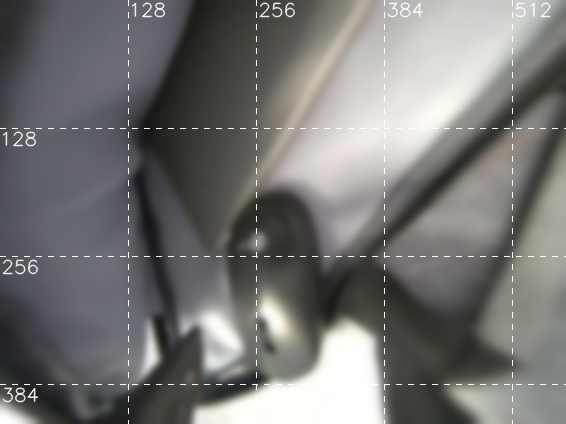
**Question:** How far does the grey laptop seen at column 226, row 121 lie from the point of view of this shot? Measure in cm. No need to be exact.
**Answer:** 16cm

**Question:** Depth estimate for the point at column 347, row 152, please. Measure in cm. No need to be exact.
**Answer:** 13cm

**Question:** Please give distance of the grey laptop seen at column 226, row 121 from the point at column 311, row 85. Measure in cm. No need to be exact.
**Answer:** 7cm

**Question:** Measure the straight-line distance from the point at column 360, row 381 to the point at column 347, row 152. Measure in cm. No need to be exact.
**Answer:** 12cm

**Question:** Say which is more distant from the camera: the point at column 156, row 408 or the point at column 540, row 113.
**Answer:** The point at column 540, row 113

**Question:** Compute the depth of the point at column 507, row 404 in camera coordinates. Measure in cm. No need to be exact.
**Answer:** 9cm

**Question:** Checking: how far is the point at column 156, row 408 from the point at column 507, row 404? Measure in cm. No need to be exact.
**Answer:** 13cm

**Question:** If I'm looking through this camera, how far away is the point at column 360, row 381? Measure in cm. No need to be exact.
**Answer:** 13cm

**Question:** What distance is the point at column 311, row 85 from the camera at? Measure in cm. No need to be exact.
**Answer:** 12cm

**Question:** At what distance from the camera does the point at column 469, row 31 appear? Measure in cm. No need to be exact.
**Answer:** 10cm

